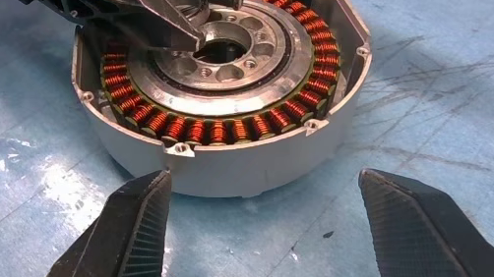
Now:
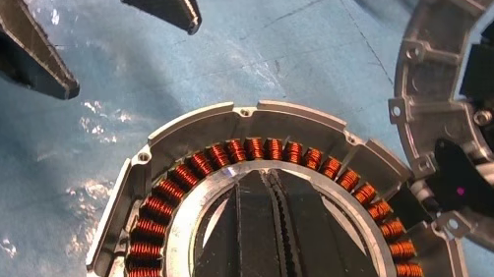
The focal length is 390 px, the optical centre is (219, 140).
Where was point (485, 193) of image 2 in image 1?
out of view
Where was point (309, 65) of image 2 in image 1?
out of view
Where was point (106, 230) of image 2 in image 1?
[84, 73]
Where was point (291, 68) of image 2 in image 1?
out of view
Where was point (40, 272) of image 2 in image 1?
[56, 151]
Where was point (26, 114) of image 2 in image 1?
out of view
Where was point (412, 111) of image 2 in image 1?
out of view
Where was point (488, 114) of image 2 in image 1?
out of view
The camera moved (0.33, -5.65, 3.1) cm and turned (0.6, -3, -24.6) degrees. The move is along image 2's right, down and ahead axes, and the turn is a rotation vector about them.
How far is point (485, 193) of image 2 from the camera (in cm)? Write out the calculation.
Same point in image 1: out of view, so can't triangulate
Depth by eye ~ 9.8 cm
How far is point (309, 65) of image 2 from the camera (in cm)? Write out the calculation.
Same point in image 1: out of view, so can't triangulate
Depth by eye ~ 17.8 cm
